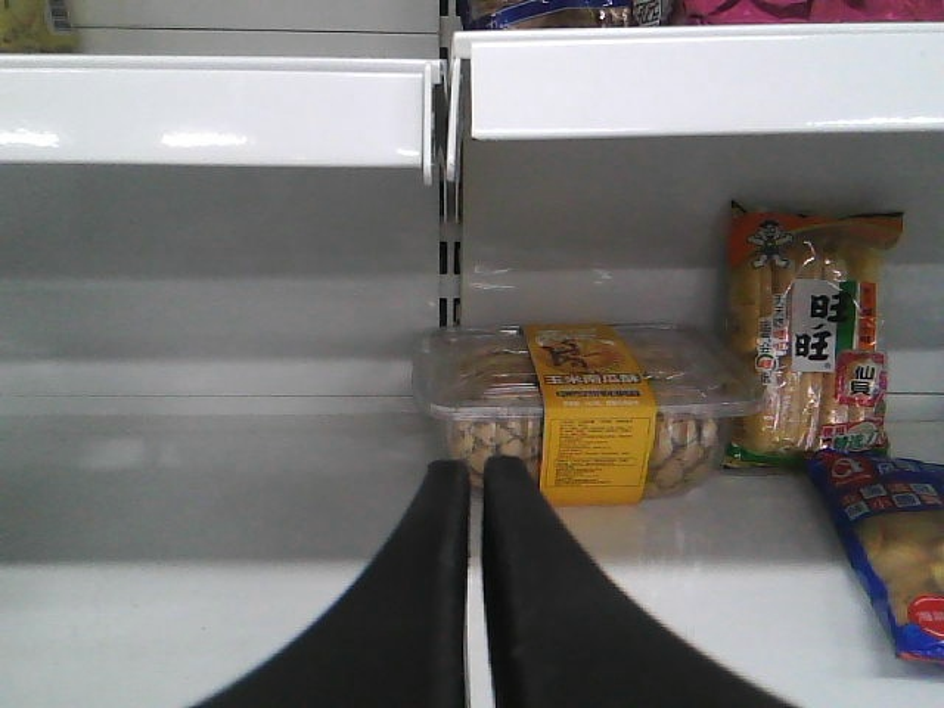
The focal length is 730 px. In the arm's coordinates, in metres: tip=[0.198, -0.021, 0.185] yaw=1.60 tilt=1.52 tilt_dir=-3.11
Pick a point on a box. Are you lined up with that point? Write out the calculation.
Box: pixel (474, 375)
Where the gripper would land if it went straight down: below the image
Offset right in the image ≈ 0.006 m
Offset up in the image ≈ 0.359 m
Image right, in the arm's axes = (cos(yaw), sin(yaw)) = (cos(1.60), sin(1.60)) = (-0.029, 1.000)
Image up, in the arm's axes = (-sin(yaw), cos(yaw)) = (-1.000, -0.029)
Move = offset right × image right + offset up × image up = 0.006 × (-0.029, 1.000) + 0.359 × (-1.000, -0.029) = (-0.359, -0.004) m
Goal = tip + move = (0.198, -0.021) + (-0.359, -0.004) = (-0.161, -0.025) m
Length of the move = √((-0.359)² + (-0.004)²) = 0.359 m
Lined up (within 0.02 m)? 0.359 ≥ 0.02, so no
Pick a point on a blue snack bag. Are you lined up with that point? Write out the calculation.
Blue snack bag: pixel (882, 500)
Where the gripper would land if it went straight down: below the image
Offset right in the image ≈ 0.262 m
Offset up in the image ≈ 0.277 m
Image right, in the arm's axes = (cos(yaw), sin(yaw)) = (cos(1.60), sin(1.60)) = (-0.029, 1.000)
Image up, in the arm's axes = (-sin(yaw), cos(yaw)) = (-1.000, -0.029)
Move = offset right × image right + offset up × image up = 0.262 × (-0.029, 1.000) + 0.277 × (-1.000, -0.029) = (-0.285, 0.254) m
Goal = tip + move = (0.198, -0.021) + (-0.285, 0.254) = (-0.087, 0.233) m
Length of the move = √((-0.285)² + 0.254²) = 0.382 m
Lined up (within 0.02 m)? 0.382 ≥ 0.02, so no
